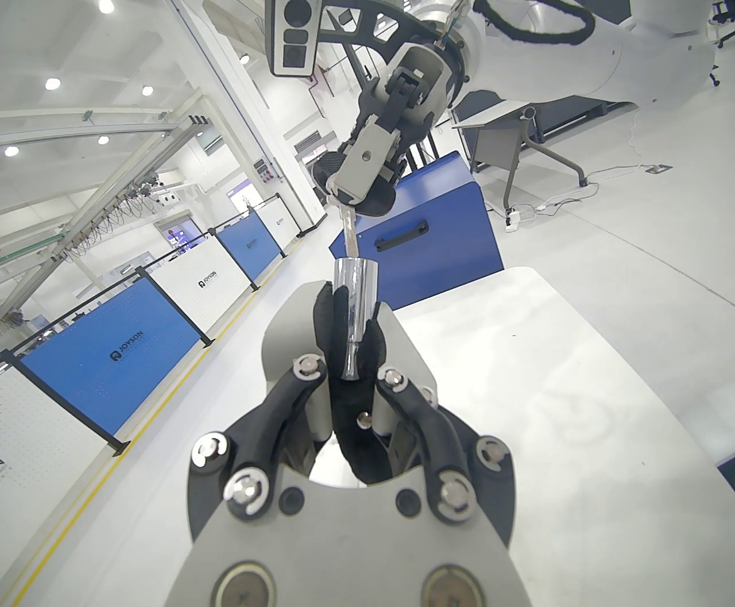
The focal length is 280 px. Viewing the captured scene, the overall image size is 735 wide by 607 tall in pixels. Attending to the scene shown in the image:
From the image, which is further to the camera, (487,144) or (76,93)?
(76,93)

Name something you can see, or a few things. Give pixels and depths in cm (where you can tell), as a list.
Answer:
- key (348, 232)
- lock (357, 281): 12.4 cm

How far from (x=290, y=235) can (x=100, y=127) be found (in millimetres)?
3641

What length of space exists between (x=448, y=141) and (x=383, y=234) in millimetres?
5025

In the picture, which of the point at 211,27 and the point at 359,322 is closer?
the point at 359,322

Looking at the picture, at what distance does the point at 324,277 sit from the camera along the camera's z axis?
3.32 m

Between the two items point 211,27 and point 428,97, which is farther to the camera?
point 211,27

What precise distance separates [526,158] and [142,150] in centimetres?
660.9

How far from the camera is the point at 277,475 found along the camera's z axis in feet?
0.21

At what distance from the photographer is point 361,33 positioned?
0.20m

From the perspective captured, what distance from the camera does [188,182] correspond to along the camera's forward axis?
20.141ft

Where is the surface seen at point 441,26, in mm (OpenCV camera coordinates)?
(67, -211, 191)

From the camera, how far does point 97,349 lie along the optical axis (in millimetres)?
2466

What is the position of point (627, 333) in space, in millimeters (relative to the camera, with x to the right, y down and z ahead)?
(1075, 94, 1005)

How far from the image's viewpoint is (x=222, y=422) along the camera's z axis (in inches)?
74.10

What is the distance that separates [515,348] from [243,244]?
4.96 m

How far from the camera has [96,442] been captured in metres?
2.31

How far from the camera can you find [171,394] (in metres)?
2.77
